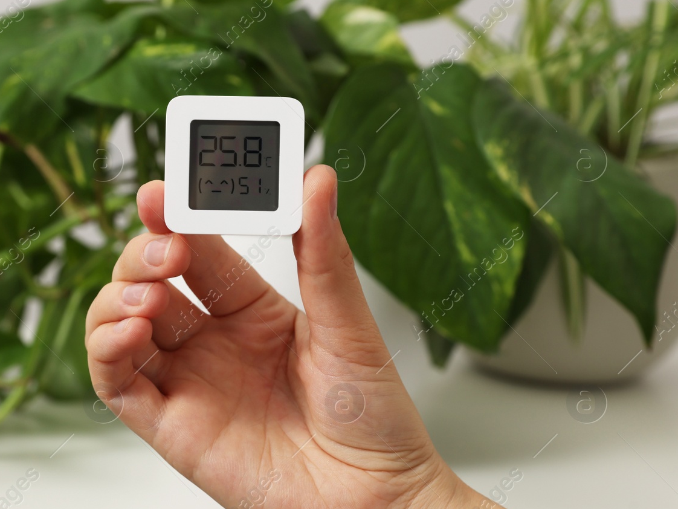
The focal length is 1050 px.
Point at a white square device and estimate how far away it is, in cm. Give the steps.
Pixel: (234, 165)
Edges: (164, 214), (304, 115)
Span in pixels = √((304 − 164)² + (214 − 115)²) = 171 px
Physical span ≈ 5.4 cm
Distance from the camera = focal length × physical span ÷ span in pixels = 1050 × 5.4 ÷ 171 = 33.2 cm
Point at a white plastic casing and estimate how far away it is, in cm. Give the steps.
Pixel: (183, 165)
Edges: (164, 211), (304, 119)
Span in pixels = √((304 − 164)² + (211 − 119)²) = 168 px
Physical span ≈ 5.3 cm
Distance from the camera = focal length × physical span ÷ span in pixels = 1050 × 5.3 ÷ 168 = 33.1 cm
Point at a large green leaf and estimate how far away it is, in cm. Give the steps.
Pixel: (427, 198)
Edges: (369, 67), (491, 349)
Span in pixels = √((491 − 369)² + (349 − 67)²) = 307 px
Physical span ≈ 12.6 cm
Distance from the camera = focal length × physical span ÷ span in pixels = 1050 × 12.6 ÷ 307 = 43.1 cm
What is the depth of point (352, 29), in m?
0.52
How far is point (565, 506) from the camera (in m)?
0.44
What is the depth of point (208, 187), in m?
0.34
